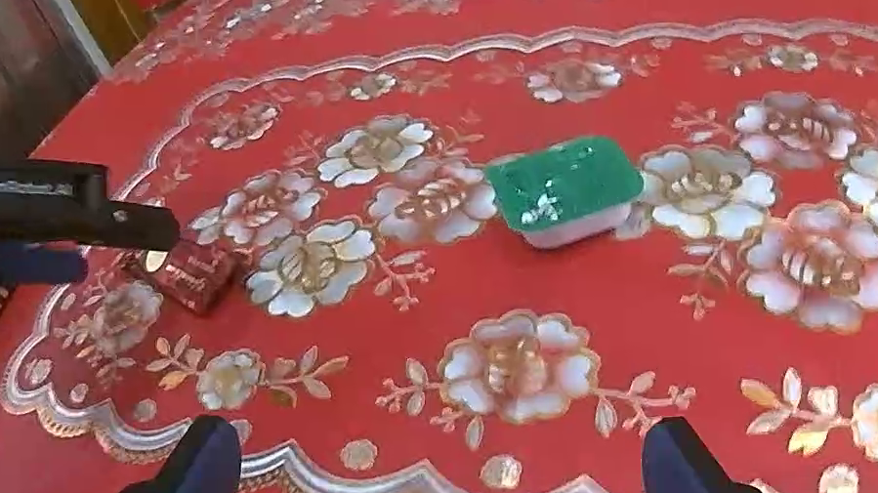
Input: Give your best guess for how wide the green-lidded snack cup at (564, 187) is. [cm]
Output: 5.5 cm
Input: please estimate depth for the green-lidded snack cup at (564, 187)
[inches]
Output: 8.5 in
